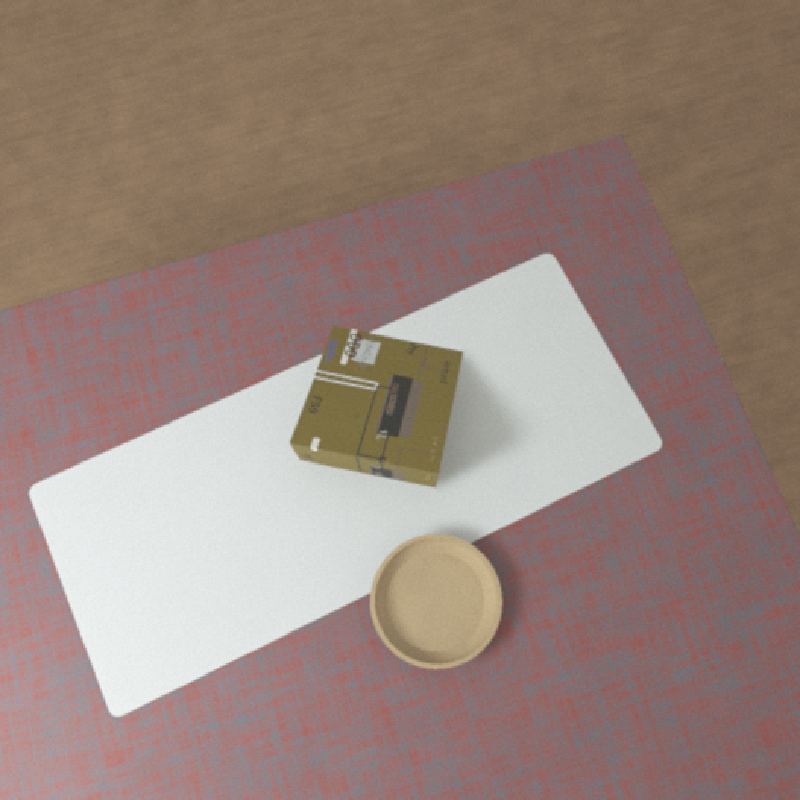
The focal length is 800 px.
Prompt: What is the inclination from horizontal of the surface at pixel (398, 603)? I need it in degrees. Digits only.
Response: 0

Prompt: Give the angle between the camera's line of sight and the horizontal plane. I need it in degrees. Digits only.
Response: 73

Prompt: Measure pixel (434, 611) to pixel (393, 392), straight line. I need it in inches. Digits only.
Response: 8.9

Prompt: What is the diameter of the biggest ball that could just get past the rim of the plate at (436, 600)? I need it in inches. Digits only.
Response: 4.8

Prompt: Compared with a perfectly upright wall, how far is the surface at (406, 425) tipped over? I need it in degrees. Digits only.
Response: 64

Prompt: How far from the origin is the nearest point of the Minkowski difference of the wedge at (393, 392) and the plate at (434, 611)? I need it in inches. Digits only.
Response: 2.0

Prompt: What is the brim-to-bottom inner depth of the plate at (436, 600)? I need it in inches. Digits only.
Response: 0.6

